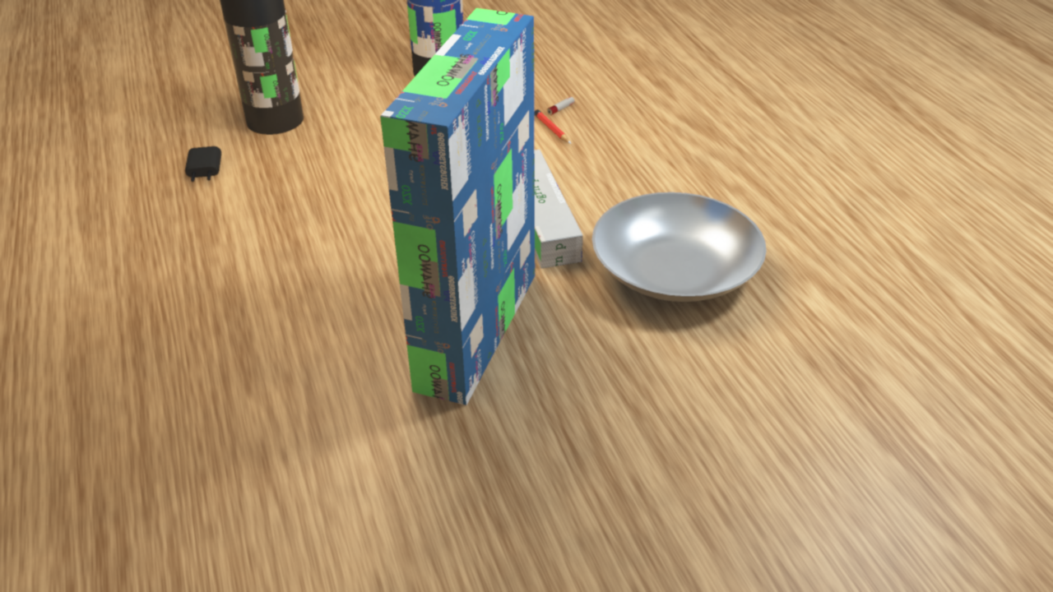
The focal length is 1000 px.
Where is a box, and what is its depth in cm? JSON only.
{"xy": [464, 199], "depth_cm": 81.0}
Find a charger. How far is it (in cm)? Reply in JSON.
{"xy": [203, 162], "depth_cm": 122.8}
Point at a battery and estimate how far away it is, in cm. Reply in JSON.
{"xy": [560, 105], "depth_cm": 134.6}
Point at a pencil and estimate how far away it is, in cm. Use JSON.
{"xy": [551, 126], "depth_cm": 130.7}
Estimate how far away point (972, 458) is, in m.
0.880
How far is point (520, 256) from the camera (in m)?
1.007
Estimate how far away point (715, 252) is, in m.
1.101
